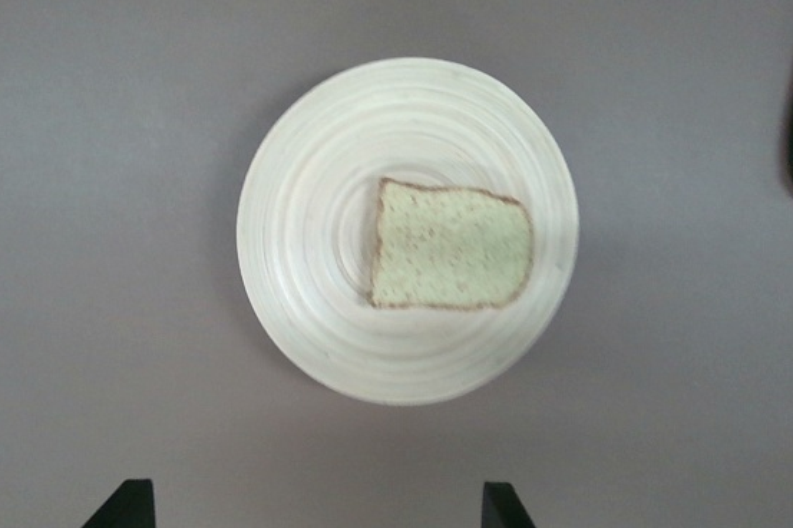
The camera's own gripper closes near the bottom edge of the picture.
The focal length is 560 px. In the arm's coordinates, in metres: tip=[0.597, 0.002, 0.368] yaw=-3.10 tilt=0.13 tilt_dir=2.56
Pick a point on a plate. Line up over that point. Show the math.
Plate: at (429, 122)
Spot straight below the gripper: (302, 312)
Offset right in the image ≈ 0.117 m
Offset up in the image ≈ 0.165 m
Image right, in the arm's axes = (cos(yaw), sin(yaw)) = (cos(-3.10), sin(-3.10)) = (-0.999, -0.042)
Image up, in the arm's axes = (-sin(yaw), cos(yaw)) = (0.042, -0.999)
Move = offset right · image right + offset up · image up = 0.117 · (-0.999, -0.042) + 0.165 · (0.042, -0.999) = (-0.110, -0.170) m
New position = tip + move = (0.597, 0.002) + (-0.110, -0.170) = (0.487, -0.168) m
Length of the move = √((-0.110)² + (-0.170)²) = 0.202 m
Lined up before moving (within 0.02 m)? 0.202 ≥ 0.02, so no
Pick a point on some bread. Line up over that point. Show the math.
Bread: at (455, 247)
Spot straight below the gripper: (302, 312)
Offset right in the image ≈ 0.139 m
Offset up in the image ≈ 0.055 m
Image right, in the arm's axes = (cos(yaw), sin(yaw)) = (cos(-3.10), sin(-3.10)) = (-0.999, -0.042)
Image up, in the arm's axes = (-sin(yaw), cos(yaw)) = (0.042, -0.999)
Move = offset right · image right + offset up · image up = 0.139 · (-0.999, -0.042) + 0.055 · (0.042, -0.999) = (-0.137, -0.061) m
New position = tip + move = (0.597, 0.002) + (-0.137, -0.061) = (0.460, -0.059) m
Length of the move = √((-0.137)² + (-0.061)²) = 0.150 m
Lined up before moving (within 0.02 m)? 0.150 ≥ 0.02, so no
